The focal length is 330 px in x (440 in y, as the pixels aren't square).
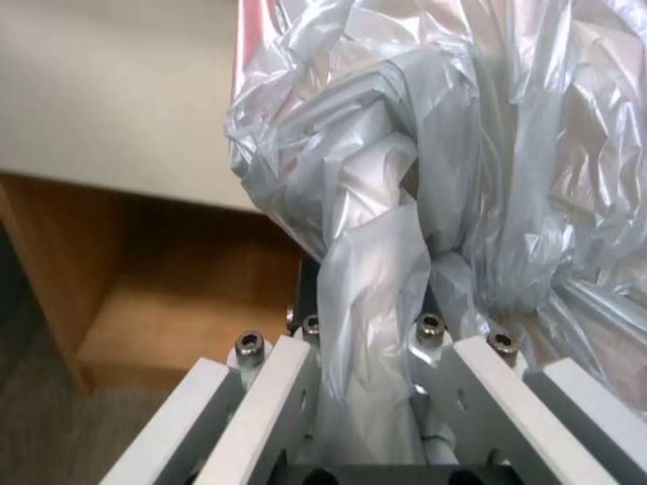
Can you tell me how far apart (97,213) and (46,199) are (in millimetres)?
96

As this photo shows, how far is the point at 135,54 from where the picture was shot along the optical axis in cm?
20.3

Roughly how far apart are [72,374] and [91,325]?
50 mm

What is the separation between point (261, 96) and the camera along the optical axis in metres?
0.119

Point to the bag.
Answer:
(404, 169)

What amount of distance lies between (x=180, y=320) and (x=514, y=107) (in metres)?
0.447

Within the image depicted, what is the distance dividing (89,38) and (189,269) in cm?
34.3

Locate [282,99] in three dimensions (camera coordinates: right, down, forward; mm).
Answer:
(-15, -39, 119)

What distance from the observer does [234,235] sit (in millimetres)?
563

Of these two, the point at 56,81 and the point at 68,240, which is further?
the point at 68,240

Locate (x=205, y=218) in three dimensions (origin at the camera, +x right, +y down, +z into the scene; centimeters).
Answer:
(-20.8, -3.2, 57.6)

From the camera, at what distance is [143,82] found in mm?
212

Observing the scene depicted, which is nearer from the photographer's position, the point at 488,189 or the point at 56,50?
the point at 488,189

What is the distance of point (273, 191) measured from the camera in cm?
11.9

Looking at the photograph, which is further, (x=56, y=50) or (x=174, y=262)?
(x=174, y=262)

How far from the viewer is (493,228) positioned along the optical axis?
0.450 ft

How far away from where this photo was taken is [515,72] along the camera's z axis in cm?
12.2

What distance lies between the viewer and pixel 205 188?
25.6 centimetres
